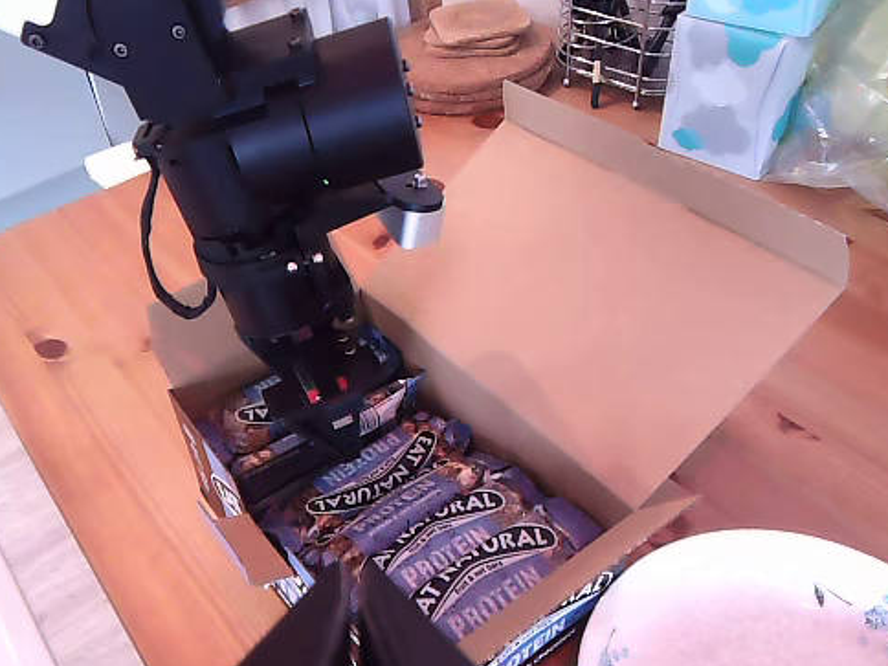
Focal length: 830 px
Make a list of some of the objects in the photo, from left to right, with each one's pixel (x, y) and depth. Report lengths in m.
1. cork trivet: [432, 74]; 0.857 m
2. tissue box: [732, 90]; 0.688 m

